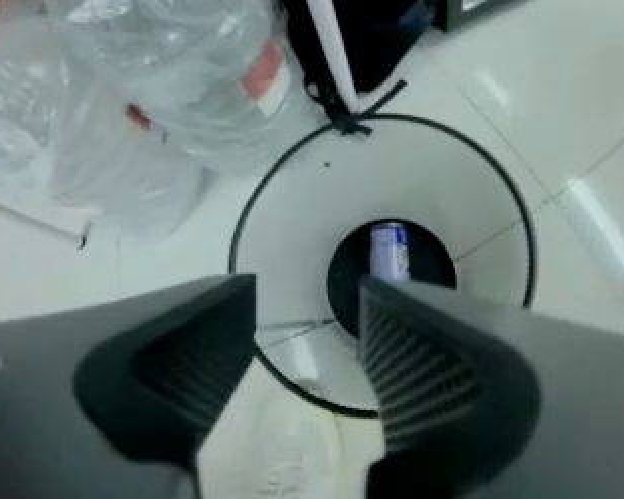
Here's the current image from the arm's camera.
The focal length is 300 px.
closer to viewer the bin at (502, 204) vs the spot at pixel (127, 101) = the spot at pixel (127, 101)
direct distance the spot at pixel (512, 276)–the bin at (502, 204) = 11.0 cm
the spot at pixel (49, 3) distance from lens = 17.1 cm
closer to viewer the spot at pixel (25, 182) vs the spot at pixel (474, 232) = the spot at pixel (25, 182)
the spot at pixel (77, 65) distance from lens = 26.9 cm
